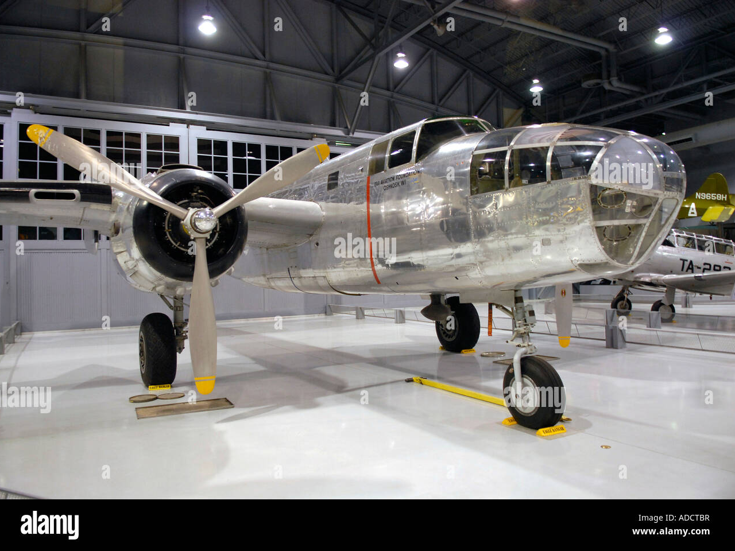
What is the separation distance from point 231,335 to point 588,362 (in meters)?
9.73

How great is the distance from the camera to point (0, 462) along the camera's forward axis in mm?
4125

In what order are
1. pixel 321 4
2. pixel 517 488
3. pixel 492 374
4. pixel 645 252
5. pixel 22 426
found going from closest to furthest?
pixel 517 488 < pixel 645 252 < pixel 22 426 < pixel 492 374 < pixel 321 4

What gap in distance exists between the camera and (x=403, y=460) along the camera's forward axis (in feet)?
13.2

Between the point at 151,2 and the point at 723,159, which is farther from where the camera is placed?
the point at 723,159

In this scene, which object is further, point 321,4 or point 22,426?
point 321,4

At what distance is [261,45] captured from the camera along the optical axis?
18.8 m

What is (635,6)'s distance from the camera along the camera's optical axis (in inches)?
651

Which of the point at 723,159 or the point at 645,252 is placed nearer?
the point at 645,252

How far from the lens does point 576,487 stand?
11.1 feet

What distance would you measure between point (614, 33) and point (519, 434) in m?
19.1

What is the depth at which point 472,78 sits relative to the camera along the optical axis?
23.6 metres

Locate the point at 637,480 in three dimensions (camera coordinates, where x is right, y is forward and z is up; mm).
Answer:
(1982, 3492, -1506)

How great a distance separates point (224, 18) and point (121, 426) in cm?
1732

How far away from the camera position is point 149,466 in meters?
3.98

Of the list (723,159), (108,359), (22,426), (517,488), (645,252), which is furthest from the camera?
(723,159)

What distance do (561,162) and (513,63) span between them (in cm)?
1972

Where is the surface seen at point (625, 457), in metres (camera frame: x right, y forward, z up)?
(2.16, 3.99, -1.53)

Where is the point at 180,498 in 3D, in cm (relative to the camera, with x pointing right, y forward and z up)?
(-131, 331, -156)

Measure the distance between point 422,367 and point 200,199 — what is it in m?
4.74

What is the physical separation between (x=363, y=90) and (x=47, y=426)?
1674 cm

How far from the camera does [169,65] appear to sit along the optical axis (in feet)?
56.6

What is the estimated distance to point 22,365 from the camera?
9.37m
